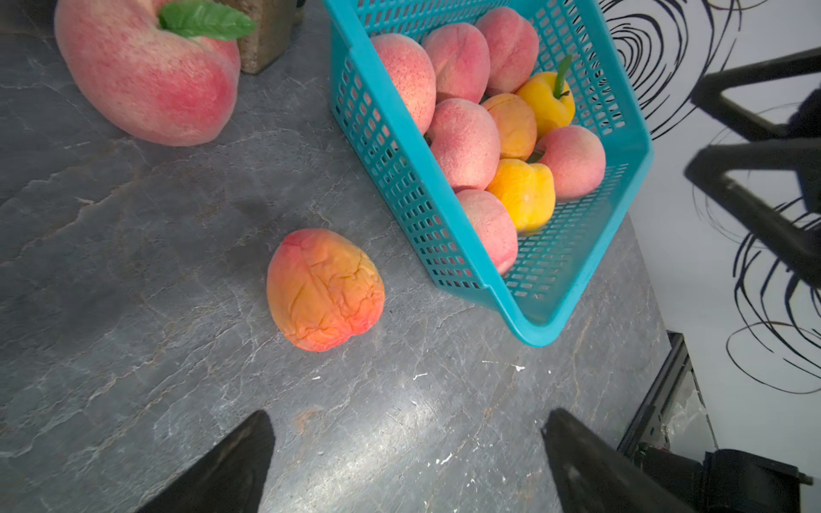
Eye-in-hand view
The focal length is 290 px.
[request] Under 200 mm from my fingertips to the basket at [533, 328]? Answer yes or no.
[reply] Yes
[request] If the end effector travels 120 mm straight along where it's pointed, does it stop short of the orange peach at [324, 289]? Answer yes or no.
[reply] No
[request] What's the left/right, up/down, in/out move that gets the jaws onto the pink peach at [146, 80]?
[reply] Left by 119 mm, up by 98 mm, forward by 90 mm
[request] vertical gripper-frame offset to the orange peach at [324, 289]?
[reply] Up by 2 mm
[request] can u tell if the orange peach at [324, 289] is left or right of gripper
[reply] Left
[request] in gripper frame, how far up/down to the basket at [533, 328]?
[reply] Down by 31 mm
